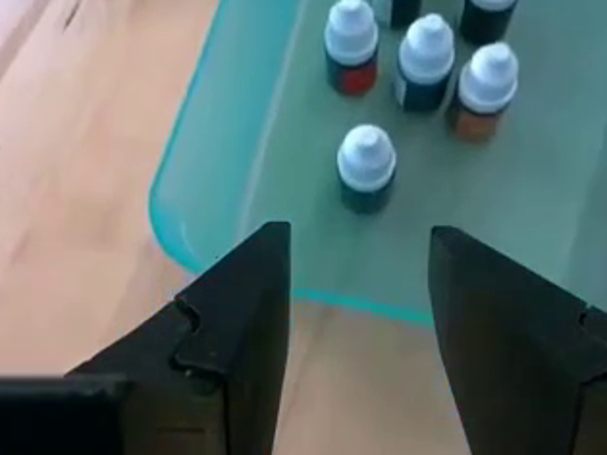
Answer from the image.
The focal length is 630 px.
[request] For a person standing where the camera is and facing the same way, which hand, left or right, is nearer to the white-capped bottle at <428, 45>?
[reply] Right
[request] Would a person facing the camera need to reach to their right to get the white-capped bottle at <428, 45>?
[reply] No
